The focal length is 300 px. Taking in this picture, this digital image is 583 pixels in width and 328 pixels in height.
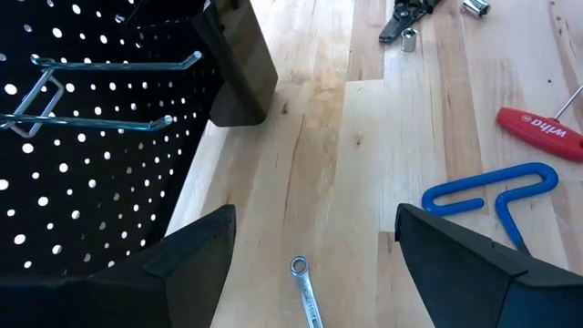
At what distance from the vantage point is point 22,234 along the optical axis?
0.589 ft

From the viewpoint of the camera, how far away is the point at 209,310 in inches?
3.18

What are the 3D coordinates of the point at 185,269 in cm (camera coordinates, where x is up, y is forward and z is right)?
(-2.3, 6.6, -2.4)

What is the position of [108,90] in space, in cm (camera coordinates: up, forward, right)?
(6.0, 23.3, -14.7)

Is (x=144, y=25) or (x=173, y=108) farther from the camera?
(x=173, y=108)

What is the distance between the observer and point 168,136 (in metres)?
0.301

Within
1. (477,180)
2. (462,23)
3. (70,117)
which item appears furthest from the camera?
(462,23)

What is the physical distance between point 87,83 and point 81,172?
66mm

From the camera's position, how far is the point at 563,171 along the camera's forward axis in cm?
23.7

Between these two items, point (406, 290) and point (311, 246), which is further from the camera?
point (311, 246)

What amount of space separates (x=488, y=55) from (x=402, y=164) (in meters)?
0.163

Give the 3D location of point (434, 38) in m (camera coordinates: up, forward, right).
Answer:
(0.152, 0.348, 0.167)

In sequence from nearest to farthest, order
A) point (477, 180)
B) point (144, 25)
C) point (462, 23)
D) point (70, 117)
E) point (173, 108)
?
1. point (70, 117)
2. point (144, 25)
3. point (477, 180)
4. point (173, 108)
5. point (462, 23)

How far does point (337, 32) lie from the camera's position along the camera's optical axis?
0.402 meters

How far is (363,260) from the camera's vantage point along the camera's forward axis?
24.7 cm

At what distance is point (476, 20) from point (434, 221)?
36.1cm

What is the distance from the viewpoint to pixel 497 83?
0.966ft

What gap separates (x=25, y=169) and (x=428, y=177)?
0.300 meters

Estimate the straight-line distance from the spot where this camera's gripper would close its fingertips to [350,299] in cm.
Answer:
15.6

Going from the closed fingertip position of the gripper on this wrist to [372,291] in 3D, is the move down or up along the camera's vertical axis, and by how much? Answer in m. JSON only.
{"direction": "down", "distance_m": 0.080}

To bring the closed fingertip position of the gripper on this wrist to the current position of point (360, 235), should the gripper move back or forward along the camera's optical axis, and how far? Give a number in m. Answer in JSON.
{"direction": "forward", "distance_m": 0.148}

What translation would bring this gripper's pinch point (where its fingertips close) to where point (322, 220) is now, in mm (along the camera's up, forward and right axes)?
(-31, 164, 16)

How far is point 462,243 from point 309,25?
16.51 inches

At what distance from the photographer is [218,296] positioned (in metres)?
0.088

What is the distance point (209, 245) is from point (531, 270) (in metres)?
0.074

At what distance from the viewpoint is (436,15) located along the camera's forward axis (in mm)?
366
